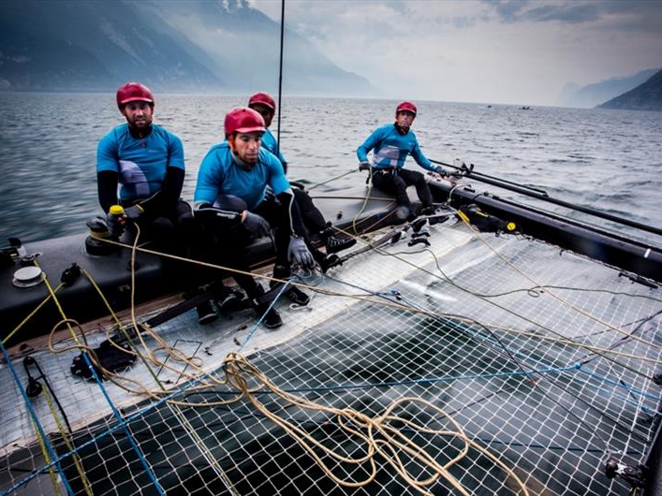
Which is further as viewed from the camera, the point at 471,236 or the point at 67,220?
the point at 67,220

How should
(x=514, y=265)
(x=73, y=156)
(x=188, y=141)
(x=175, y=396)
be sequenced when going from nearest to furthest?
1. (x=175, y=396)
2. (x=514, y=265)
3. (x=73, y=156)
4. (x=188, y=141)

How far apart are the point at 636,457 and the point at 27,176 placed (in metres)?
12.4

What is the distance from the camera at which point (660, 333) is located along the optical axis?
3172mm

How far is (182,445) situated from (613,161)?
881 inches

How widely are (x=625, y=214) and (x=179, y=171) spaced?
11169 millimetres

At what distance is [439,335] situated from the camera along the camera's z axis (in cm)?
294

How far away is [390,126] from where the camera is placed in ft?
17.6

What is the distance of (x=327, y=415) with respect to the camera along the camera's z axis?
2162 mm

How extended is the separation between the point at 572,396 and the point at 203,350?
260 cm

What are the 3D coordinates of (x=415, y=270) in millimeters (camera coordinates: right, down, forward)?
(932, 254, 3973)

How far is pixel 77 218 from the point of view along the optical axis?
22.7ft

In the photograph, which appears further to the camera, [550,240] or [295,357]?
[550,240]

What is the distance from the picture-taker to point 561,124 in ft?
161

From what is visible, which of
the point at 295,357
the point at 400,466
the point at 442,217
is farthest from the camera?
the point at 442,217

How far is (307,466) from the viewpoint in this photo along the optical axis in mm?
1886

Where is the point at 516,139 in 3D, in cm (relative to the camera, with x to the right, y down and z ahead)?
(1297, -757, 2519)

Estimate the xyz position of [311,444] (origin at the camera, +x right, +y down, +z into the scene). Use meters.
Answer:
(-0.11, 1.09, 1.97)

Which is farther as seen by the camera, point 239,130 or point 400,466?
point 239,130

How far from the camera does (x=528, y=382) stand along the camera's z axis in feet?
8.28

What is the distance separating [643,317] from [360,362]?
285cm

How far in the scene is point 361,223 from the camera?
4.72 meters

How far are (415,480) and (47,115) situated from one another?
109ft
